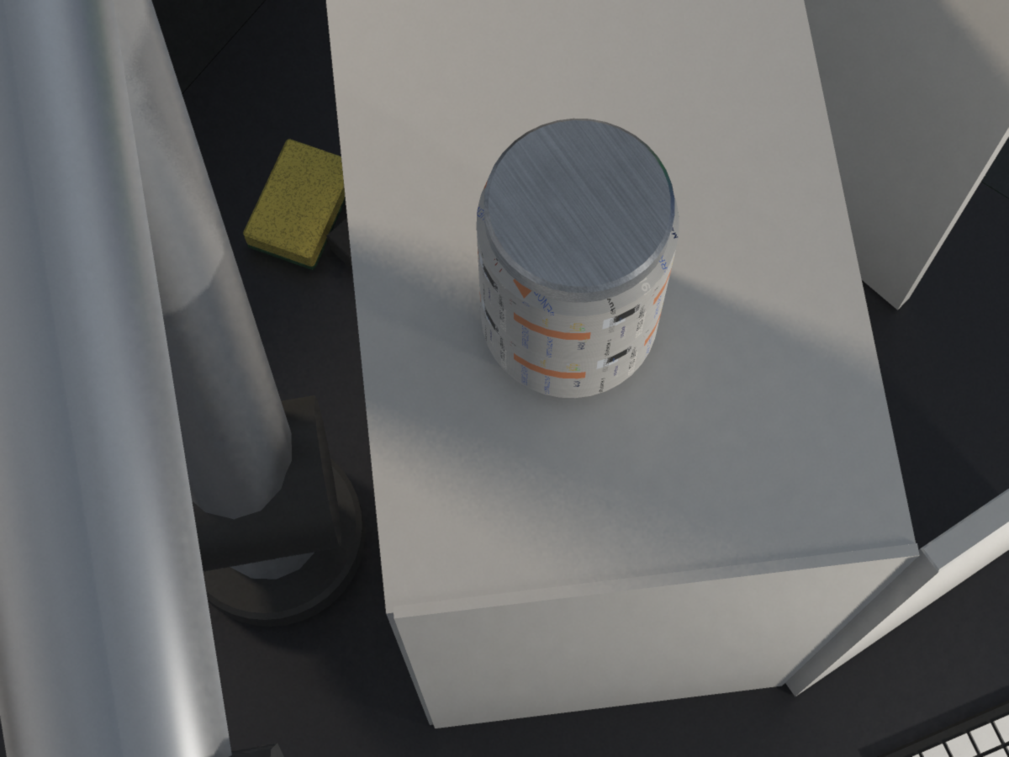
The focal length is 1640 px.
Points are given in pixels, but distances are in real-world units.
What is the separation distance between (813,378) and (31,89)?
0.416 meters

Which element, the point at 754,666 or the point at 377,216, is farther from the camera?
the point at 754,666

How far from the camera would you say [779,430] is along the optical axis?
2.648ft

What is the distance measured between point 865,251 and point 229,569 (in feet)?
1.741

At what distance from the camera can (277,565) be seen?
115.0 cm

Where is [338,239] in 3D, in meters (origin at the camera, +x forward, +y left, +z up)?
(1.276, 0.129, 0.108)

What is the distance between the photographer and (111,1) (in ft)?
1.967

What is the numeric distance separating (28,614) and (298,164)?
30.44 inches

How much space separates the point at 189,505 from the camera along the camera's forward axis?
60.1cm

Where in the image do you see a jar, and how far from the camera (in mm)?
(574,256), 688 mm

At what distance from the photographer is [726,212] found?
84.5 cm

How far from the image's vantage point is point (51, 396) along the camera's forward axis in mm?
562

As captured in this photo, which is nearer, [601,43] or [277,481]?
[601,43]

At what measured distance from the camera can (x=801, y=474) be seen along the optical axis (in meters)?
0.800

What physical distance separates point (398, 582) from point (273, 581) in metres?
0.416

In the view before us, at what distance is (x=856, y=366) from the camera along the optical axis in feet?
2.682

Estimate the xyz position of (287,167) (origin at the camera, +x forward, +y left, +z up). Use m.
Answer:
(1.296, 0.171, 0.166)

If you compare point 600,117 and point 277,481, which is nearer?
point 600,117
